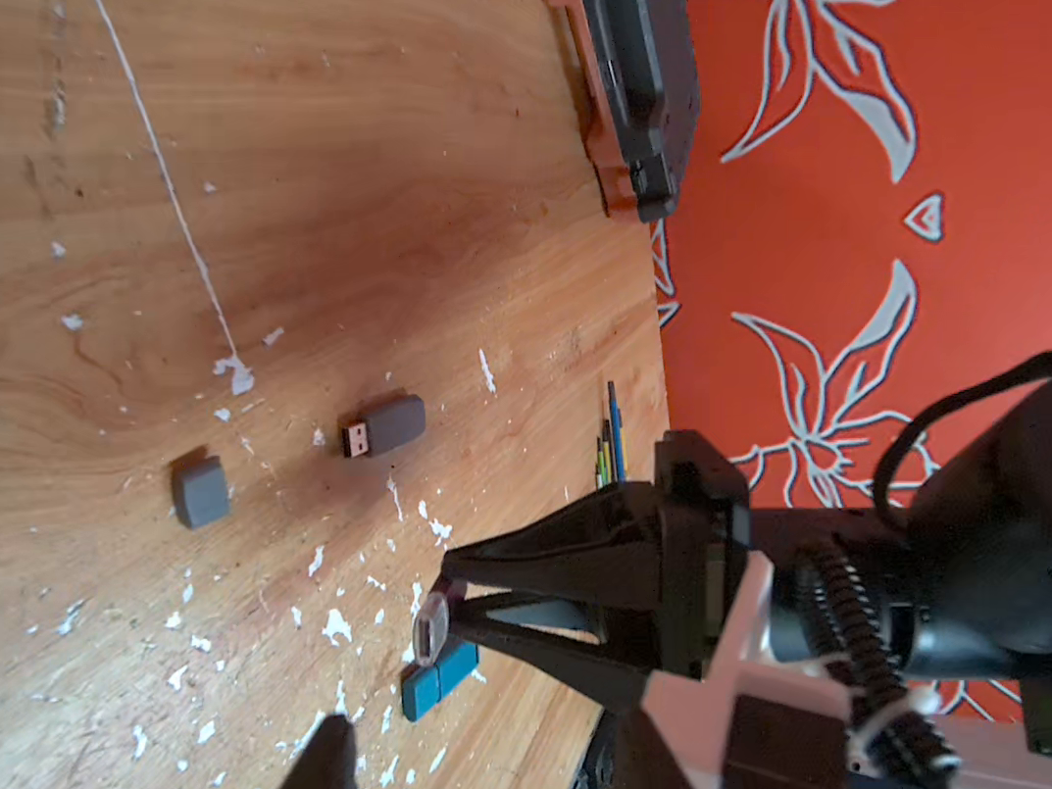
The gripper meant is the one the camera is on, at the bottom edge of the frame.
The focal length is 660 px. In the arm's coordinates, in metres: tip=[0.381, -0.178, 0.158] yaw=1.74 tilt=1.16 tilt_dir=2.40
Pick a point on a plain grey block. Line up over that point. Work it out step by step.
Plain grey block: at (203, 502)
Where the gripper would land: (4, 631)
Gap right in the image ≈ 0.049 m
Gap up in the image ≈ 0.027 m
Image right, in the arm's axes = (cos(yaw), sin(yaw)) = (cos(1.74), sin(1.74)) = (-0.168, 0.986)
Image up, in the arm's axes = (-sin(yaw), cos(yaw)) = (-0.986, -0.168)
Move = gap right × image right + gap up × image up = 0.049 × (-0.168, 0.986) + 0.027 × (-0.986, -0.168) = (-0.035, 0.044) m
Target = tip + move = (0.381, -0.178) + (-0.035, 0.044) = (0.346, -0.134) m
Length of the move = √((-0.035)² + 0.044²) = 0.056 m
Lined up before moving (within 0.02 m)? 0.056 ≥ 0.02, so no
